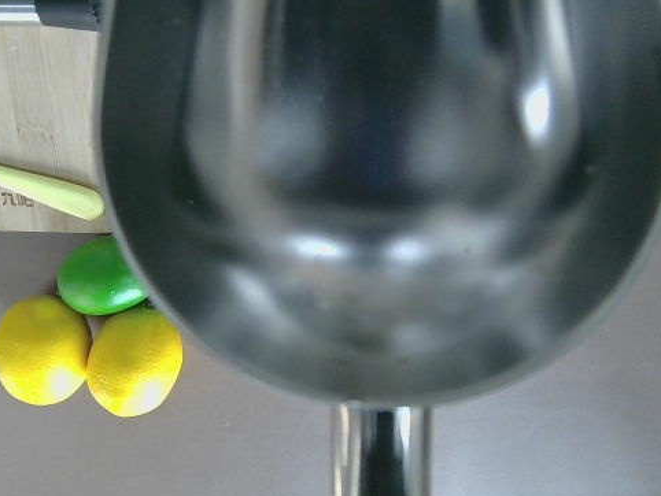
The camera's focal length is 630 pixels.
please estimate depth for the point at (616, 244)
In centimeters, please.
18.9cm
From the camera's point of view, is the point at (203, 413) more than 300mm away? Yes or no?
yes
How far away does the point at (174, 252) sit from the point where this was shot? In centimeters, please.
18.1cm
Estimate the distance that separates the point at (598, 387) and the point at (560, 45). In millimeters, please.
387mm
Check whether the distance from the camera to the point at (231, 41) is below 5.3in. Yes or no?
no
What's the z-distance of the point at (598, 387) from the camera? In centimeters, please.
50.5cm
